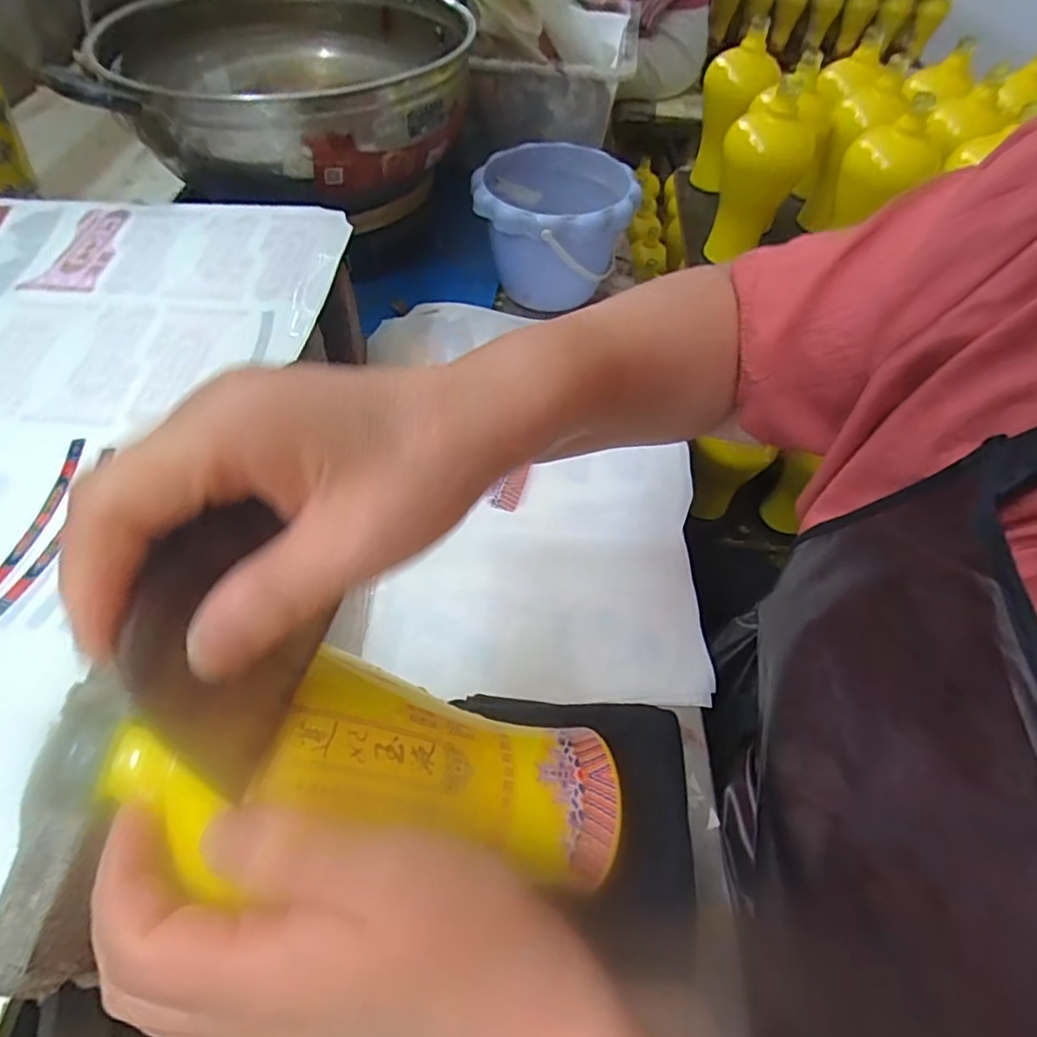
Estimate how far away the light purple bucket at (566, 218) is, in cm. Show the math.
Endpoints: (555, 143), (555, 315)
Physical size ≈ 17.9 cm
Size in the image = 315 - 143 = 172 px
Focal length ≈ 590 px
Distance = focal length × physical size / size in the image = 590 × 17.9 / 172 = 61.4 cm
